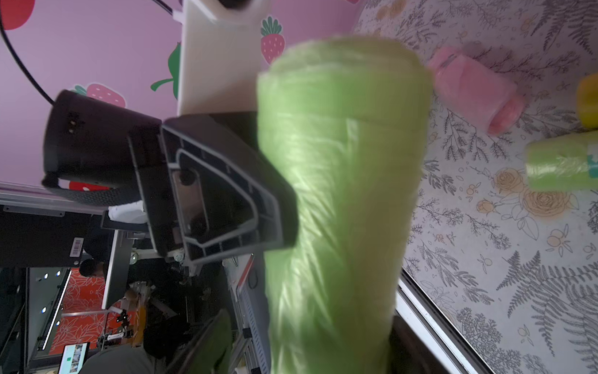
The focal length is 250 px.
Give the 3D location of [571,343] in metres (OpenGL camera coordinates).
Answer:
(0.273, -0.146, -0.237)

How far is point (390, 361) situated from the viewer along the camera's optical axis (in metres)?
0.083

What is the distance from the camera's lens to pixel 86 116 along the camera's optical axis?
5.78 inches

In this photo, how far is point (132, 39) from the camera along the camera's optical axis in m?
0.506

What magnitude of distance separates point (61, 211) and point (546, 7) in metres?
1.073

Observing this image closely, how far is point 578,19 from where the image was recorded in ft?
0.908

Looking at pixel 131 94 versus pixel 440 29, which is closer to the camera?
pixel 440 29

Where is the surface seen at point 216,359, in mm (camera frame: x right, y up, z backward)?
(-31, -60, -91)

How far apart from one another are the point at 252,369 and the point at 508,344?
0.653 metres

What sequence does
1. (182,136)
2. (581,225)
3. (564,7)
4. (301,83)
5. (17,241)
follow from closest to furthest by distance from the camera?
1. (301,83)
2. (182,136)
3. (581,225)
4. (564,7)
5. (17,241)

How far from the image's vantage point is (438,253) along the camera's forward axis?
355mm

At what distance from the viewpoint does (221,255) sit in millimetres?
106

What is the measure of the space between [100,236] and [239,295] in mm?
476

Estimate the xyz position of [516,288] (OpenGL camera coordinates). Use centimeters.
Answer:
(25.3, -11.1, -27.8)

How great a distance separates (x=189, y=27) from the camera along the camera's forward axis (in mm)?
108

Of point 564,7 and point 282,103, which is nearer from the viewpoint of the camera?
point 282,103

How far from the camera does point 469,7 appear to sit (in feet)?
1.251

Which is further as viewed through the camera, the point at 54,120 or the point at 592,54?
the point at 592,54

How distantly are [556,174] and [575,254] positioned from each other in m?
0.081

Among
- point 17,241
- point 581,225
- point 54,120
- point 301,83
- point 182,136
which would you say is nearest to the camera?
point 301,83

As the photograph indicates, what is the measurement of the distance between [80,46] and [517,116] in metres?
0.733

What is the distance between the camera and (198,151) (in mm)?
101

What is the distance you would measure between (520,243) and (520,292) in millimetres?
51
